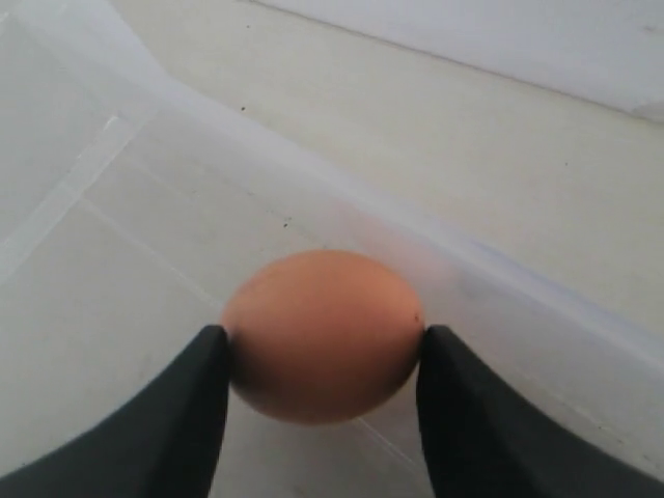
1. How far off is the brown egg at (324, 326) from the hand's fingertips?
approx. 1.1 cm
